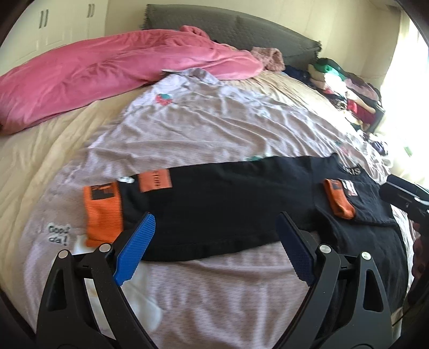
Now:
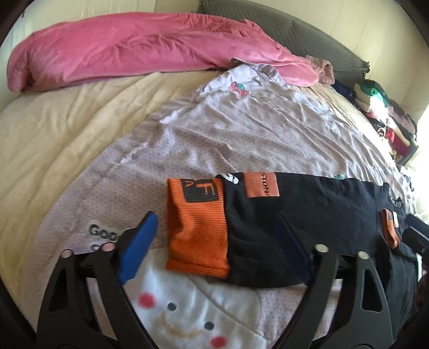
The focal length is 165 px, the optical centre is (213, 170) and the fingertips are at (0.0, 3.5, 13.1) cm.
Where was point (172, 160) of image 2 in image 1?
[94, 174]
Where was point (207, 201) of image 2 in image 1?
[106, 198]
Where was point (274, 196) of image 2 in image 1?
[165, 188]
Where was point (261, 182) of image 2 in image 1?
[152, 178]
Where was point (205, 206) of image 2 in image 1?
[104, 202]
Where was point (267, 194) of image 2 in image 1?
[158, 187]
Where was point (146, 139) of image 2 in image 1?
[80, 163]
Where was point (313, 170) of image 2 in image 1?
[217, 157]
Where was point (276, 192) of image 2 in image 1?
[167, 184]
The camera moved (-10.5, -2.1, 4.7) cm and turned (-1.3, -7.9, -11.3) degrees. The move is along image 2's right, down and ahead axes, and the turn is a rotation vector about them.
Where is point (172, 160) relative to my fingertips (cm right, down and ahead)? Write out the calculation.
Same point in image 1: (94, 174)
Lens distortion: too large to triangulate
Depth ≈ 18.5 cm
Right of the camera ≈ -4.8 cm
Down from the camera ≈ -1.2 cm
Offset = (right, down, depth) − fingertips = (-4.8, -1.2, 18.5) − (0.0, 3.5, 13.1) = (-4.8, -4.7, 5.4) cm
Would the fingertips close on that exact spot? no
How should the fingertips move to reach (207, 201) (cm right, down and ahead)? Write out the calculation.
Same point in image 1: (106, 198)
Lens distortion: too large to triangulate
Depth ≈ 13.9 cm
Right of the camera = (x − centre x) × depth ÷ focal length = (207 − 213) × 13.9 ÷ 165 = -0.5 cm
Down from the camera = (y − centre y) × depth ÷ focal length = (201 − 170) × 13.9 ÷ 165 = 2.6 cm
Offset = (right, down, depth) − fingertips = (-0.5, 2.6, 13.9) − (0.0, 3.5, 13.1) = (-0.5, -0.9, 0.8) cm
Would the fingertips close on that exact spot? maybe
